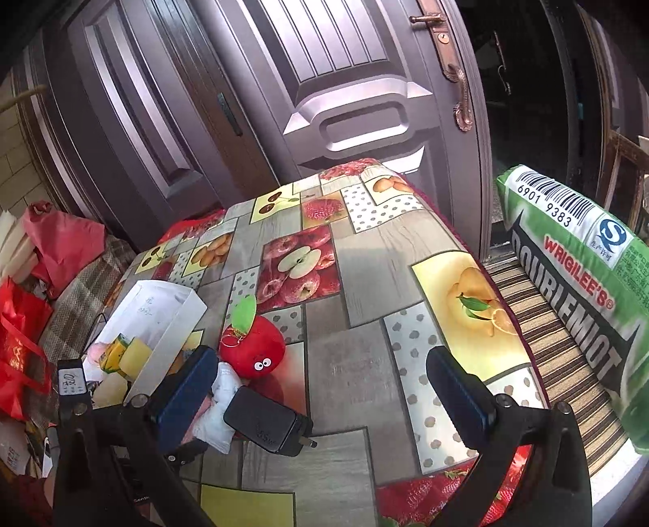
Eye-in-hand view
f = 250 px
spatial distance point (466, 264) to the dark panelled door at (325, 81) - 69.6 cm
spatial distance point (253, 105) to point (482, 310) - 80.2 cm
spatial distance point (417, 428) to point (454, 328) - 9.6 cm
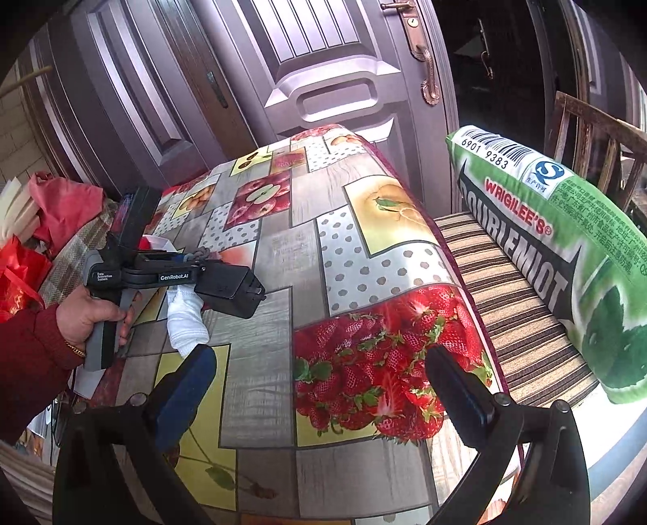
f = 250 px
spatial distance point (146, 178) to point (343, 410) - 124.2 cm
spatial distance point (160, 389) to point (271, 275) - 21.6 cm
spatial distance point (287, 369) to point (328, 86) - 90.3 cm
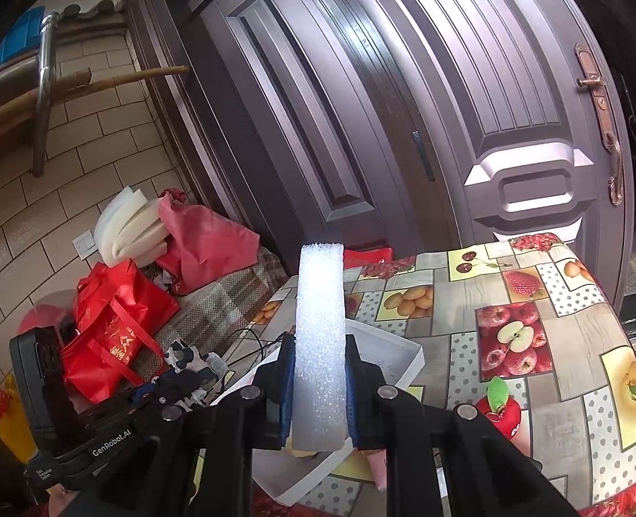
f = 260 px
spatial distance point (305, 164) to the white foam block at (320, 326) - 92.9 cm
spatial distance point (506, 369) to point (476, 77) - 77.7 cm
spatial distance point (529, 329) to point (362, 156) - 72.0 cm
